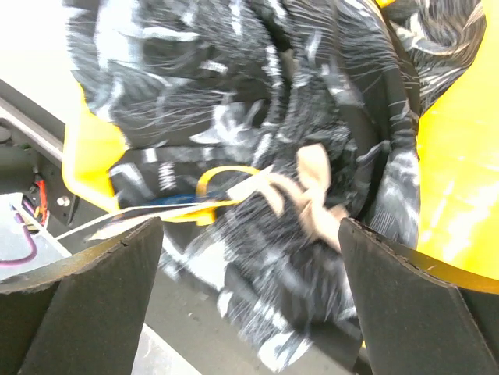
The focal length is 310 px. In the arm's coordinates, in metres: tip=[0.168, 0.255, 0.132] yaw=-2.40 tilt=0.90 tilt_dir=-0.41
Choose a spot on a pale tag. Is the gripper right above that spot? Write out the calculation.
Pale tag: pixel (312, 187)
Where the gripper would land: (286, 209)
Error right in the image ≈ 0.014 m
Error up in the image ≈ 0.014 m
Image right, in the arm's axes = (cos(yaw), sin(yaw)) = (cos(-2.40), sin(-2.40)) = (-0.737, -0.675)
Image up, in the arm's axes = (-sin(yaw), cos(yaw)) = (0.675, -0.737)
Move = error right × image right + error up × image up = 0.014 × (-0.737, -0.675) + 0.014 × (0.675, -0.737) = (-0.001, -0.020) m
Target = tip + move = (0.168, 0.255) + (-0.001, -0.020) = (0.167, 0.235) m
Distance to move = √((-0.001)² + (-0.020)²) = 0.02002 m
Lined up (within 0.02 m)? 0.02002 ≥ 0.02, so no
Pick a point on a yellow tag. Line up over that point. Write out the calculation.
Yellow tag: pixel (218, 183)
Where the gripper would land: (286, 209)
Error right in the image ≈ -0.055 m
Error up in the image ≈ 0.014 m
Image right, in the arm's axes = (cos(yaw), sin(yaw)) = (cos(-2.40), sin(-2.40)) = (-0.737, -0.675)
Image up, in the arm's axes = (-sin(yaw), cos(yaw)) = (0.675, -0.737)
Move = error right × image right + error up × image up = -0.055 × (-0.737, -0.675) + 0.014 × (0.675, -0.737) = (0.050, 0.027) m
Target = tip + move = (0.168, 0.255) + (0.050, 0.027) = (0.218, 0.282) m
Distance to move = √(0.050² + 0.027²) = 0.057 m
Lined up already (within 0.02 m)? 0.057 ≥ 0.02, so no
